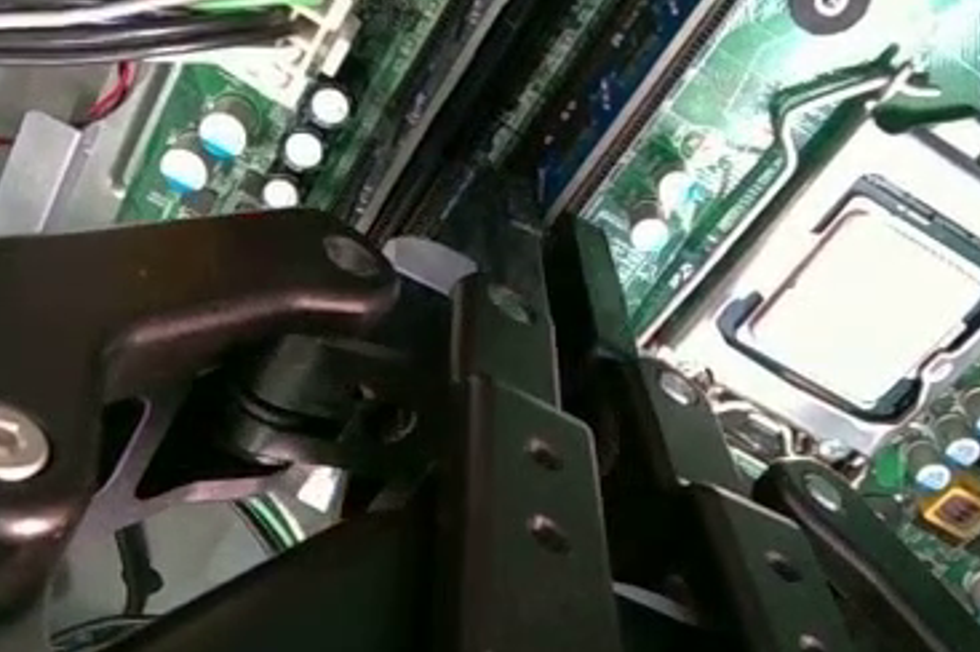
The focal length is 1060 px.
**For a 13 centimeters opening, is the square silver processor socket narrow enough? Write 1 for yes and 0 for no.**
1

**What distance is the square silver processor socket from the camera at?**
About 17.4 centimeters from the camera.

